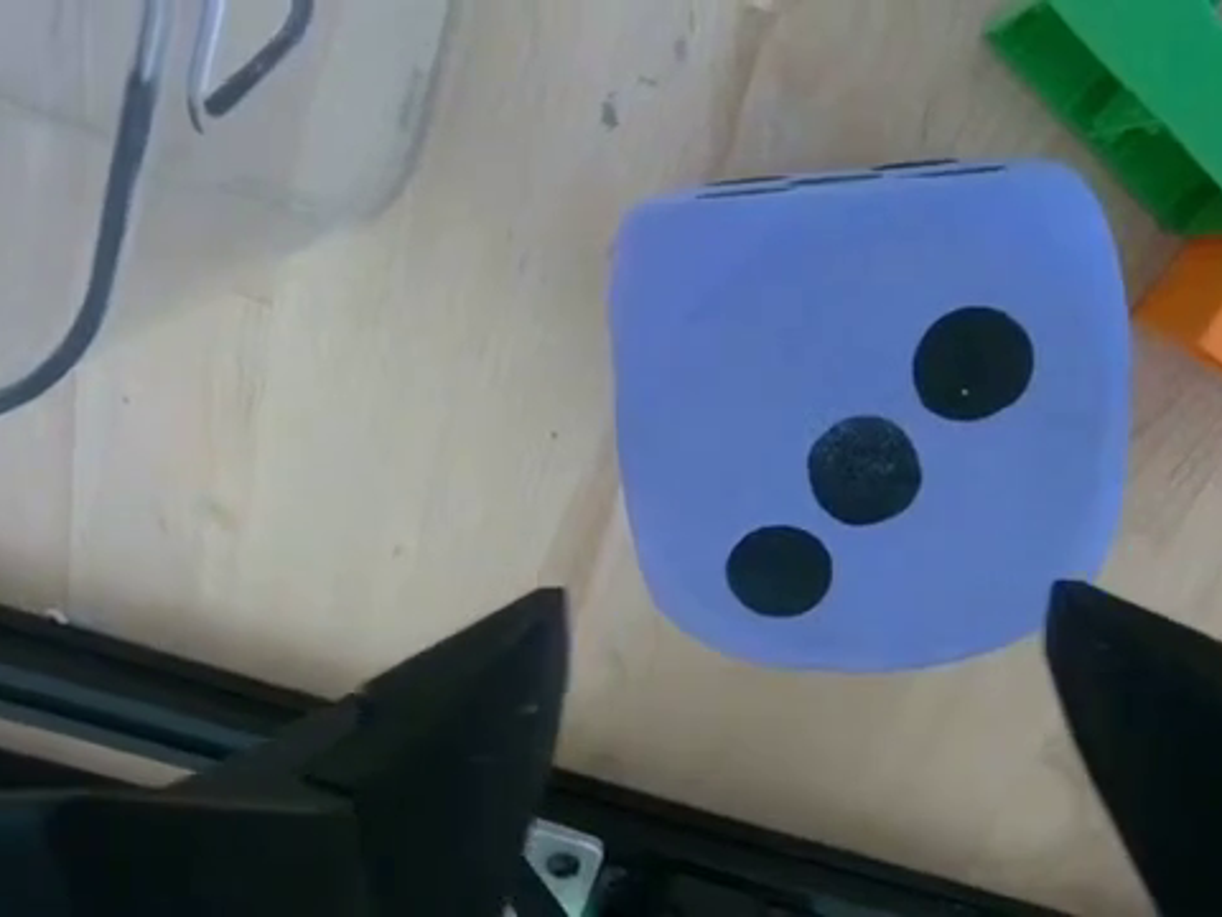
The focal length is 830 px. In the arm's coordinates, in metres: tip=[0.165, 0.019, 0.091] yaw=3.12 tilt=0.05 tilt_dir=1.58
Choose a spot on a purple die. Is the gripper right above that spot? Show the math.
Purple die: at (869, 406)
Where the gripper would land: (793, 542)
Gap right in the image ≈ 0.010 m
Gap up in the image ≈ 0.022 m
Image right, in the arm's axes = (cos(yaw), sin(yaw)) = (cos(3.12), sin(3.12)) = (-1.000, 0.022)
Image up, in the arm's axes = (-sin(yaw), cos(yaw)) = (-0.022, -1.000)
Move = gap right × image right + gap up × image up = 0.010 × (-1.000, 0.022) + 0.022 × (-0.022, -1.000) = (-0.010, -0.022) m
Goal = tip + move = (0.165, 0.019) + (-0.010, -0.022) = (0.155, -0.003) m
Distance to move = √((-0.010)² + (-0.022)²) = 0.024 m
Lined up (within 0.02 m)? 0.024 ≥ 0.02, so no
